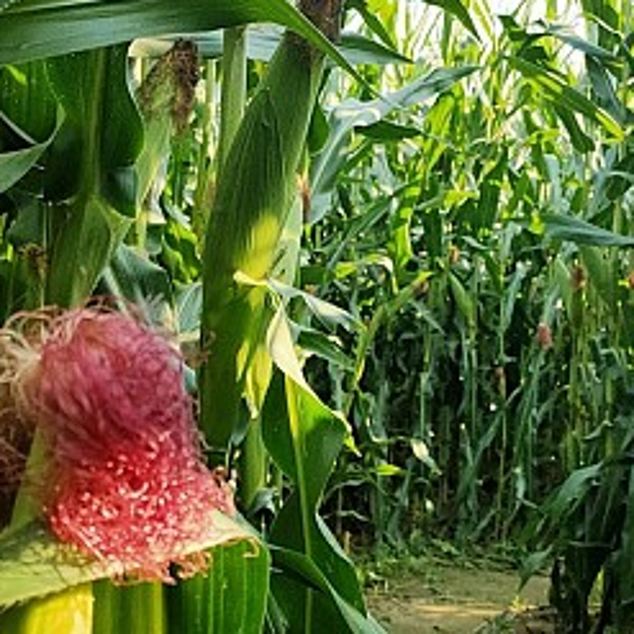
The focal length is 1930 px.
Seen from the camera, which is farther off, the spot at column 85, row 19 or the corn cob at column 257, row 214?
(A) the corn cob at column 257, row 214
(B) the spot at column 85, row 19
(A) the corn cob at column 257, row 214
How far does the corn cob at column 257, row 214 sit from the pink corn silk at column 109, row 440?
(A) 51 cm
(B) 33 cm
(B) 33 cm
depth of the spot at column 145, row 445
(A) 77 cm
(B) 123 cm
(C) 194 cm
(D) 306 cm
(A) 77 cm
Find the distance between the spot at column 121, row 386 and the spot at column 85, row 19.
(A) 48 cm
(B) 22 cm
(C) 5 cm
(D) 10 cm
(B) 22 cm
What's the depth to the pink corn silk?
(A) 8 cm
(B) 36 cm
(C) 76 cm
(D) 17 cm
(C) 76 cm
